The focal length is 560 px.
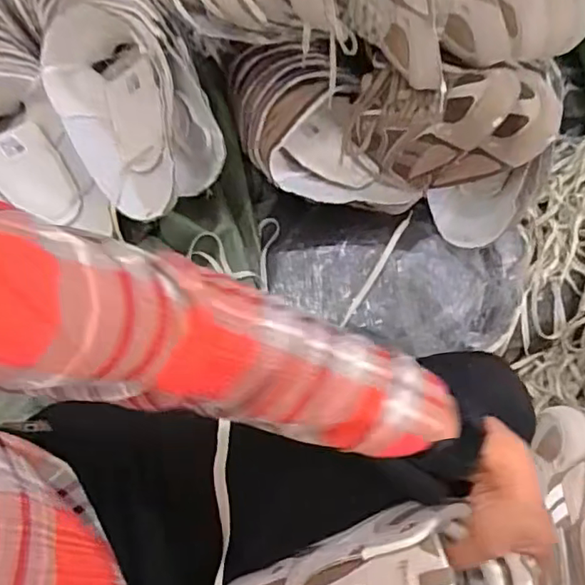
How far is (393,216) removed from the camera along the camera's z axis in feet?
2.493

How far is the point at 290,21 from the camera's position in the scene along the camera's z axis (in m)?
0.701

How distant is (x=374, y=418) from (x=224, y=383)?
0.299 feet

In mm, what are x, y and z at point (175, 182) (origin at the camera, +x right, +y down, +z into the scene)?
(-134, -124, 710)

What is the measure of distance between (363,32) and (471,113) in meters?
0.161

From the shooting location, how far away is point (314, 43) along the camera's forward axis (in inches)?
30.68

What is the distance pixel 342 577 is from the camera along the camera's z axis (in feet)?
1.228

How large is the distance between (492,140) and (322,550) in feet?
1.666

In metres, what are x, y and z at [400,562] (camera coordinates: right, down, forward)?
(0.074, 0.187, 0.358)

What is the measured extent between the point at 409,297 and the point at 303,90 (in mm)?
308

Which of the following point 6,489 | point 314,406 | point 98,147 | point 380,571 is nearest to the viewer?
point 6,489

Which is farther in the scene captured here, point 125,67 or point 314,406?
point 125,67

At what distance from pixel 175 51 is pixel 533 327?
0.590 metres

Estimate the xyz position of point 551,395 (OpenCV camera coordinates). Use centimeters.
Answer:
(38.2, 15.2, 77.4)

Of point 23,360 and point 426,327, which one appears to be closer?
point 23,360

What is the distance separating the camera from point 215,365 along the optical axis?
294 mm

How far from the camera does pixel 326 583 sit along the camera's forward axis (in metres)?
0.380

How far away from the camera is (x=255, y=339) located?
0.299 m

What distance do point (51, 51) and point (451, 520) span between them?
739mm

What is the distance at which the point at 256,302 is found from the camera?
0.309 meters

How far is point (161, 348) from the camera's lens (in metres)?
0.270

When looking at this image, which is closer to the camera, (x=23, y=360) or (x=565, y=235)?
(x=23, y=360)

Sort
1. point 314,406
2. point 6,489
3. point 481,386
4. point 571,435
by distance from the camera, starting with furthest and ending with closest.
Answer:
point 571,435 → point 481,386 → point 314,406 → point 6,489
